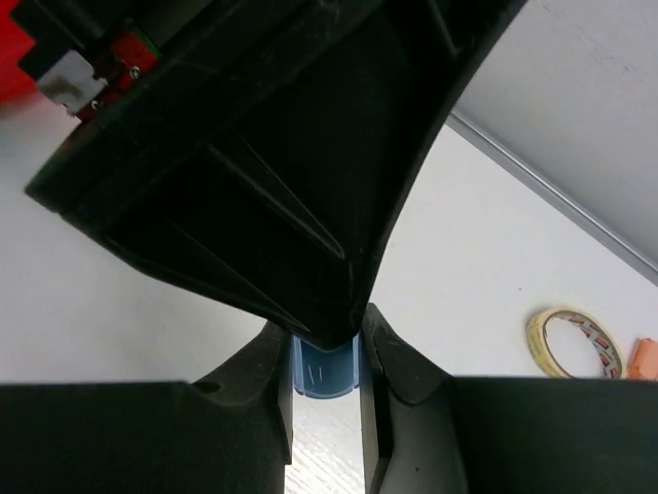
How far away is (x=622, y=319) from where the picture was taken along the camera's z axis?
1.435 ft

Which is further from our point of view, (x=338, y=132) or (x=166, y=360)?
(x=166, y=360)

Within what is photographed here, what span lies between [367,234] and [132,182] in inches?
1.99

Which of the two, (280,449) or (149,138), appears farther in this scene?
(280,449)

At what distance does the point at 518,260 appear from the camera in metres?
0.433

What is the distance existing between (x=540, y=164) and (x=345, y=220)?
19.92 inches

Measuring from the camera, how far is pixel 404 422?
0.179 ft

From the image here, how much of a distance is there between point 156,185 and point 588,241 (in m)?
0.525

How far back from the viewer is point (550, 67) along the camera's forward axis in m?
0.429

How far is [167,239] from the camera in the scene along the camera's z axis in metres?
0.071

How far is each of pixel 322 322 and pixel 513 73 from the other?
0.463m

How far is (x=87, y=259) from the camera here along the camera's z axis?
32.0cm

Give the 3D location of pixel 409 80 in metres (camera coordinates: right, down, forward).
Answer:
(0.014, -0.031, 0.074)

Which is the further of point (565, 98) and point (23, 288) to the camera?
point (565, 98)

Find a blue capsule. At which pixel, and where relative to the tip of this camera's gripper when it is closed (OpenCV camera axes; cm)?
(325, 373), offset (-0.1, 1.4, -2.6)

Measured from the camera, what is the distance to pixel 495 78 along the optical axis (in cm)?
47.2

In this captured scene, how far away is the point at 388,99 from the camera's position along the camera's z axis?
7.5cm

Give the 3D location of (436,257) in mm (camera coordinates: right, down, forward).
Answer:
(103, 8, 408)
